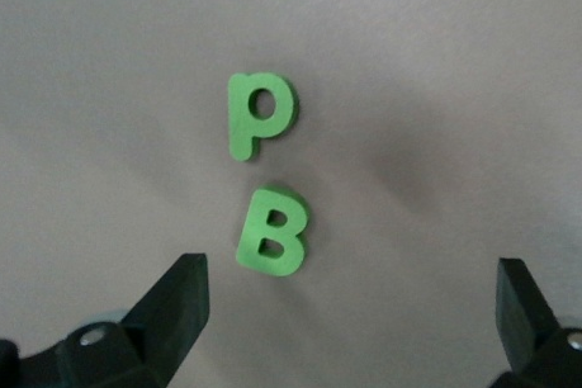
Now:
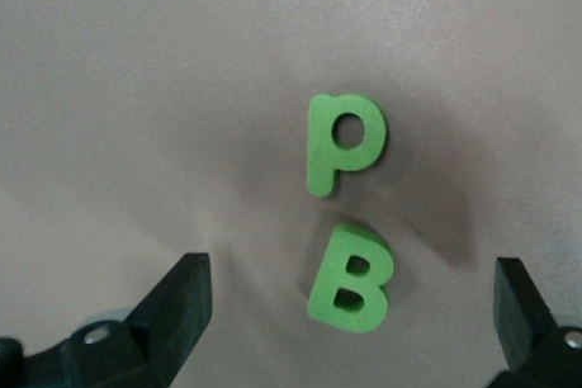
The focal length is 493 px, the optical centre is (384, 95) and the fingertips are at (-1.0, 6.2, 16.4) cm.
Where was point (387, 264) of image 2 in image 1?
[301, 216]
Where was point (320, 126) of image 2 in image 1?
[238, 99]
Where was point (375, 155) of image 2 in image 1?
[285, 124]
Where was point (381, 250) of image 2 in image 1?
[296, 204]
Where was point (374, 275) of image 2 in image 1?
[291, 226]
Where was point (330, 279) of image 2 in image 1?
[254, 231]
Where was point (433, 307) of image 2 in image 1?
[345, 253]
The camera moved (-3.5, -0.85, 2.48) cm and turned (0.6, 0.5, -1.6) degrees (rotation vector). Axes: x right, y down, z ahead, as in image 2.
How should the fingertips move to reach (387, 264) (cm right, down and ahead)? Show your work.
Match in image 1: (301, 216)
Lens distortion: small
Without the rotation = (301, 216) rotated by (-0.6, -0.5, 1.6) degrees = (293, 219)
Parallax in x = 293 - 387 = -94 px
Pixels from centre = 293 - 384 = -91 px
Depth = (focal length * move right - pixels from centre * move ahead) / parallax = (493 * (-3.5) - (-91) * 2.48) / (-94) = (-1725.5 - (-225.68)) / (-94) = -1499.82 / (-94) = 16.0 cm
Right of the camera = (x - centre x) * depth / focal length = (387 - 384) * 16.0 / 493 = 0.1 cm
Down from the camera = (y - centre y) * depth / focal length = (264 - 95) * 16.0 / 493 = 5.5 cm
Offset = (right, down, depth) - fingertips = (0.1, 5.5, 16.0) - (-1.0, 6.2, 16.4) = (1.1, -0.7, -0.4) cm
Would closing now pinch that exact spot? yes
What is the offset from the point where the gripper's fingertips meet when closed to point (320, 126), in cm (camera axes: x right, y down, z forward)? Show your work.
Match in image 1: (238, 99)
Lens distortion: small
Without the rotation = (238, 99) rotated by (-0.6, -0.5, 1.6) degrees = (233, 100)
Parallax in x = 233 - 320 = -87 px
Pixels from centre = 233 - 384 = -151 px
Depth = (focal length * move right - pixels from centre * move ahead) / parallax = (493 * (-3.5) - (-151) * 2.48) / (-87) = (-1725.5 - (-374.48)) / (-87) = -1351.02 / (-87) = 15.5 cm
Right of the camera = (x - centre x) * depth / focal length = (320 - 384) * 15.5 / 493 = -2.0 cm
Down from the camera = (y - centre y) * depth / focal length = (126 - 95) * 15.5 / 493 = 1.0 cm
Offset = (right, down, depth) - fingertips = (-2.0, 1.0, 15.5) - (-1.0, 6.2, 16.4) = (-1.0, -5.2, -0.9) cm
Would closing now pinch that exact spot? no
